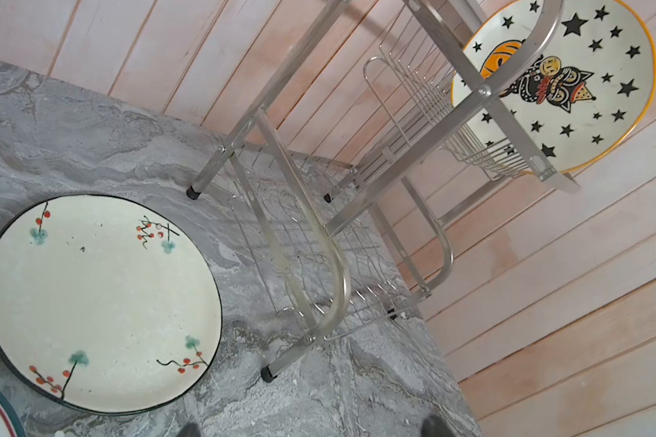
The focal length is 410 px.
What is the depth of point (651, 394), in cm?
60.6
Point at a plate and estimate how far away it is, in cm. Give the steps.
Position in the image: (99, 292)
Endpoints: (101, 195), (101, 413)
Size in pixels = 413 - 195 = 218 px
Real size: about 19.1 cm
Distance = focal length * real size / size in pixels = 410 * 19.1 / 218 = 35.9 cm
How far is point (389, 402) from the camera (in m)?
0.553
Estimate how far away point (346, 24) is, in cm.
62.2
